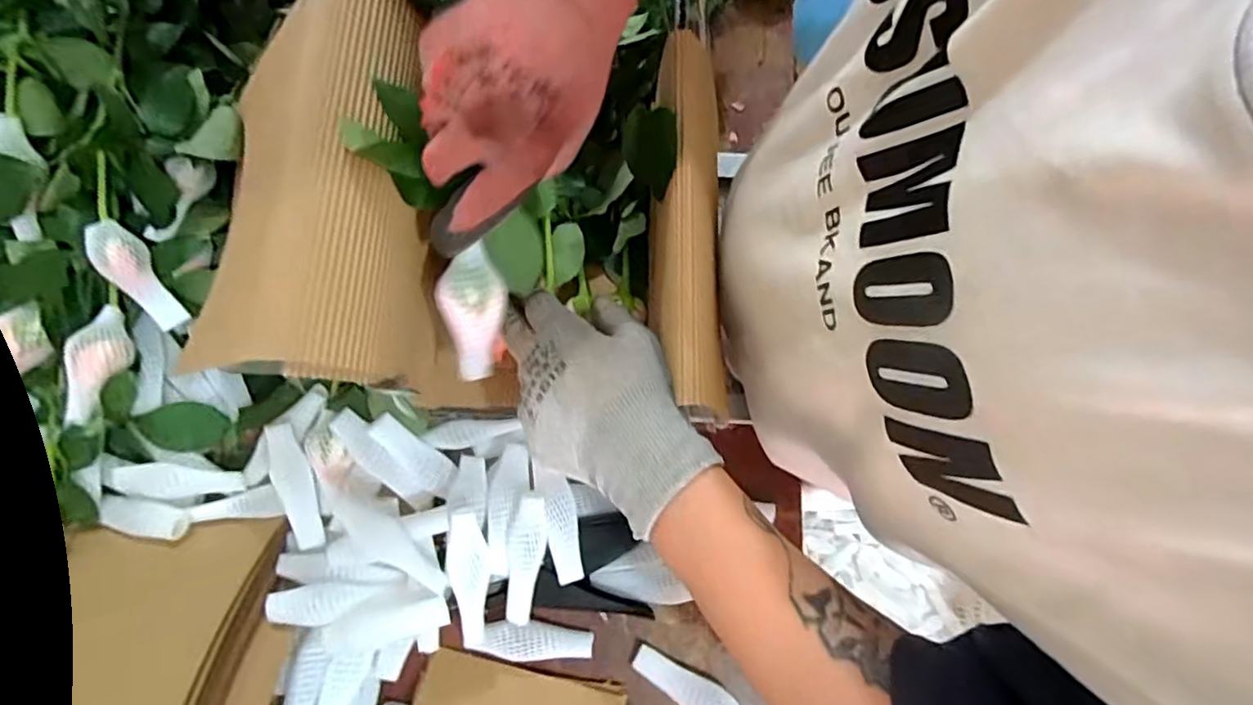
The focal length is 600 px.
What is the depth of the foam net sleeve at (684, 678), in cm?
41.4
